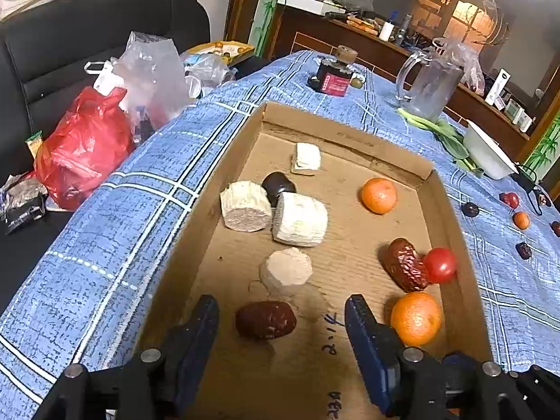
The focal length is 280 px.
If your eyes travel up the frame, which of the red jar or the dark red date is the final one they meet? Answer: the red jar
If a gradient fades the image to black at its bottom edge, which of the red jar or the dark red date would be dimmed more? Answer: the dark red date
